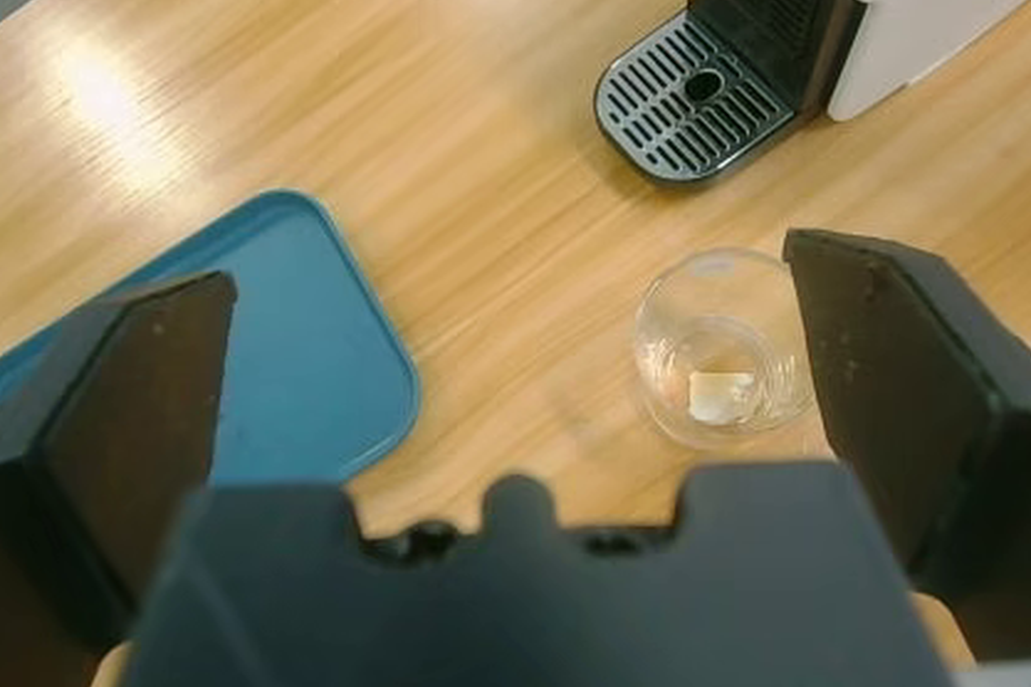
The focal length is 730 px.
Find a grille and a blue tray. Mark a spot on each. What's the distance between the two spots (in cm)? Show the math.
Grille: at (681, 105), depth ~ 37.0 cm
Blue tray: at (317, 381), depth ~ 38.7 cm
Difference across the image ~ 23.5 cm
Depth difference = 38.7 - 37.0 = 1.7 cm
Total distance = sqrt(difference across the image**2 + depth difference**2) = sqrt(23.5**2 + 1.7**2) = 23.6 cm
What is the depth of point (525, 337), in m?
0.376
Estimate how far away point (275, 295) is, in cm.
40.6
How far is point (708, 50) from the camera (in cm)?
37.5
